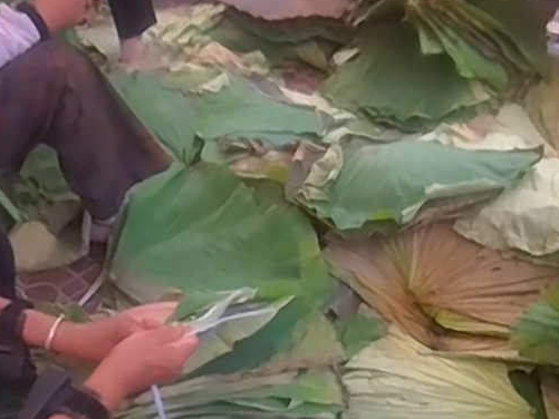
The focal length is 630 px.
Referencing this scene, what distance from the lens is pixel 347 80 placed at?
6.282ft

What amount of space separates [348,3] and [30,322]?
1596 mm

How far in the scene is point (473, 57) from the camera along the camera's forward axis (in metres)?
1.730

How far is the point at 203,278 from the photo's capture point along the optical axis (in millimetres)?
1305

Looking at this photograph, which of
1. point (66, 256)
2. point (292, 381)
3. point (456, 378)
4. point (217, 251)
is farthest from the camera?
point (66, 256)

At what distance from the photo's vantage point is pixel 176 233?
1.428 metres

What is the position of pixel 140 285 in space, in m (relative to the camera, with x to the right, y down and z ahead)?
(-0.282, 0.160, 1.316)

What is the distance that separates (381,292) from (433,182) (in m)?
0.233

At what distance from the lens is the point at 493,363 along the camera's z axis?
992 millimetres

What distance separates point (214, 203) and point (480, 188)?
22.26 inches

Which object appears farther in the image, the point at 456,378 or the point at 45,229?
the point at 45,229

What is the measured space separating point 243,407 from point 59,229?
86.5cm

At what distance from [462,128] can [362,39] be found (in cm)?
55.0

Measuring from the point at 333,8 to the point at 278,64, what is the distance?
0.246 metres

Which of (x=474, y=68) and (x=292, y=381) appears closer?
(x=292, y=381)

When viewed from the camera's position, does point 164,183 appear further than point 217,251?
Yes

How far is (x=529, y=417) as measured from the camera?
0.898m

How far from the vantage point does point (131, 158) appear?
4.411ft

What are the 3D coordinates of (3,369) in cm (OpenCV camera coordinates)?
(-34.0, 20.1, 80.3)

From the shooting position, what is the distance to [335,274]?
123.5 centimetres

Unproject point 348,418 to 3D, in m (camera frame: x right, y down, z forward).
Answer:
(0.110, 0.332, 0.964)

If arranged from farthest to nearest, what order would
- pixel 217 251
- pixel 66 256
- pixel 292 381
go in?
pixel 66 256 → pixel 217 251 → pixel 292 381

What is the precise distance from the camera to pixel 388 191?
121.7cm
